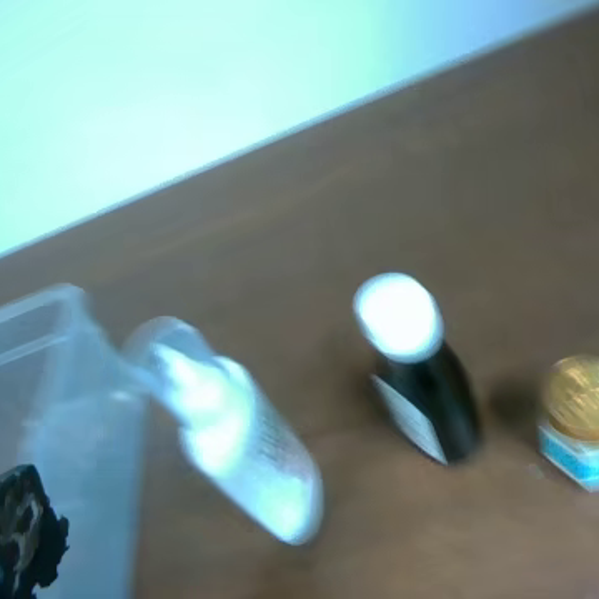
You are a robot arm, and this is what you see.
From the gripper camera's point of view, where exactly is the small white bottle? Please answer with x, y, z in millimetres using the axes x right, y down, z forward.
-25, 65, 230

